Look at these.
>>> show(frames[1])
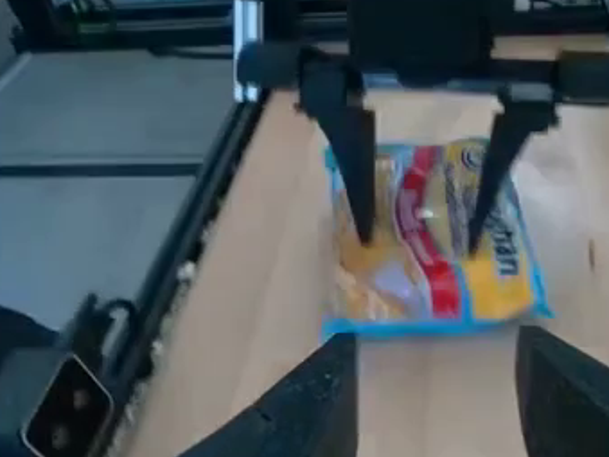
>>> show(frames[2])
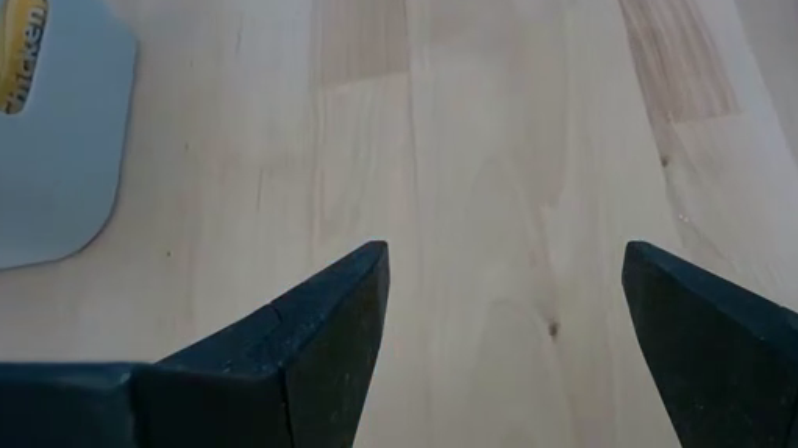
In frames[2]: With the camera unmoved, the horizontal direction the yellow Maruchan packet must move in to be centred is right.
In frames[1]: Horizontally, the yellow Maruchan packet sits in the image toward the right.
